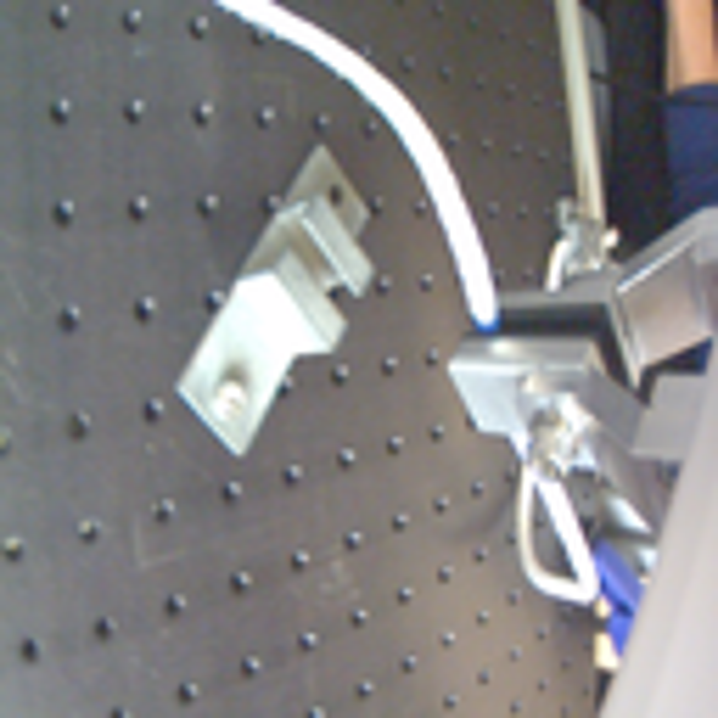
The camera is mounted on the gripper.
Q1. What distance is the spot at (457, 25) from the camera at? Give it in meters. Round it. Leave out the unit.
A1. 0.28

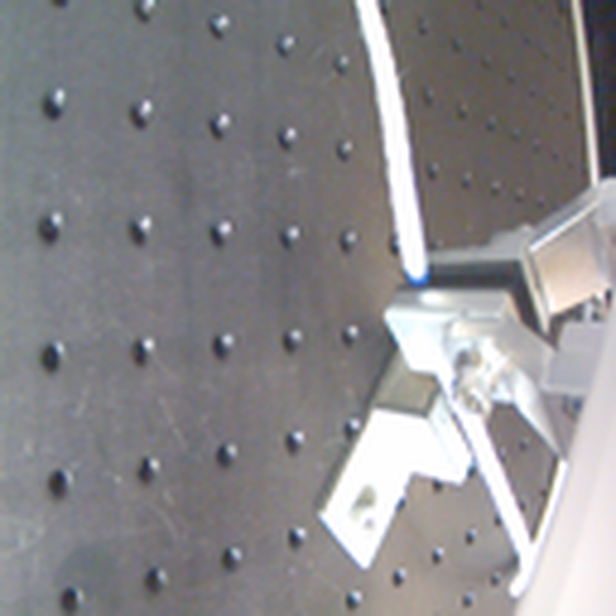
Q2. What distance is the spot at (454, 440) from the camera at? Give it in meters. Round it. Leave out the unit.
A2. 0.17

